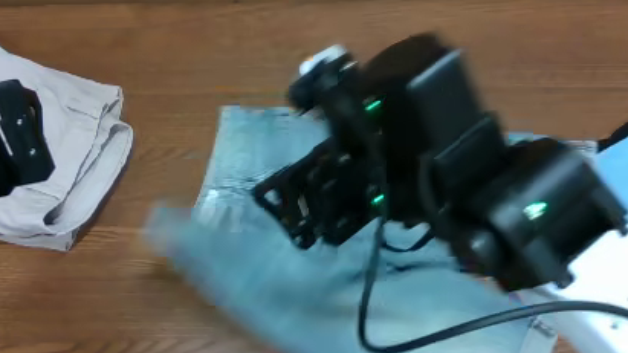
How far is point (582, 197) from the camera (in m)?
0.40
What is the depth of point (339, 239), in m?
0.53
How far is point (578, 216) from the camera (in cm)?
39.4
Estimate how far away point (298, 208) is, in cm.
53.0
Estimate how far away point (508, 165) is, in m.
0.42
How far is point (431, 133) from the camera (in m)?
0.42
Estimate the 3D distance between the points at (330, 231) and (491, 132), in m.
0.15
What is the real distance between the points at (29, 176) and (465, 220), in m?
0.29
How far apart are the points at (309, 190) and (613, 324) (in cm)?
22.8
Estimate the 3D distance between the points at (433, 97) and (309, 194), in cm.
14.3
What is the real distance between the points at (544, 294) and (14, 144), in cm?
35.0
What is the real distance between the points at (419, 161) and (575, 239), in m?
0.12
